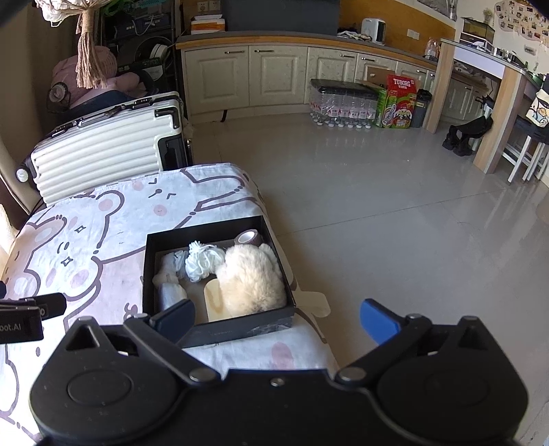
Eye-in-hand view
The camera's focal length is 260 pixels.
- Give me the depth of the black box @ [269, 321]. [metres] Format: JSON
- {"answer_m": 0.321}
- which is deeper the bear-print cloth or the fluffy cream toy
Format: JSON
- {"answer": "bear-print cloth"}
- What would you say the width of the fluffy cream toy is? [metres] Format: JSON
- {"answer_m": 0.089}
